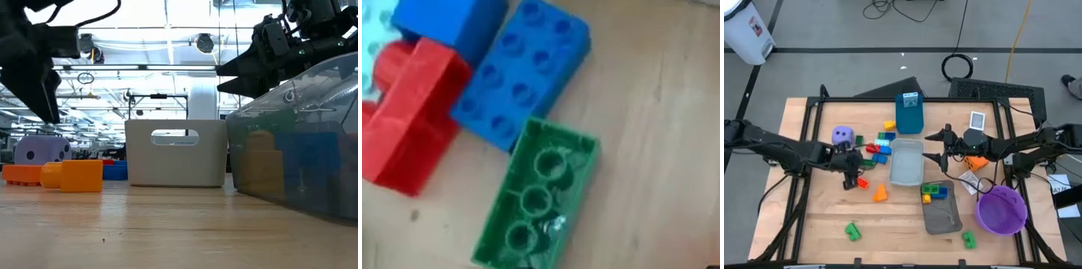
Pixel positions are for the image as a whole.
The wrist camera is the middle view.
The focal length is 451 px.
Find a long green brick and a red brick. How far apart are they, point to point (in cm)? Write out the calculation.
Long green brick: at (539, 199), depth ~ 18.0 cm
Red brick: at (405, 113), depth ~ 17.7 cm
Difference in the image plane ~ 6.2 cm
Depth difference = 18.0 - 17.7 = 0.3 cm
Straight-line distance = sqrt(difference in the image plane**2 + depth difference**2) = sqrt(6.2**2 + 0.3**2) = 6.2 cm
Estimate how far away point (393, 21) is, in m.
0.185
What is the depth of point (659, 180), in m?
0.195
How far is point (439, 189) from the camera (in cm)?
20.5
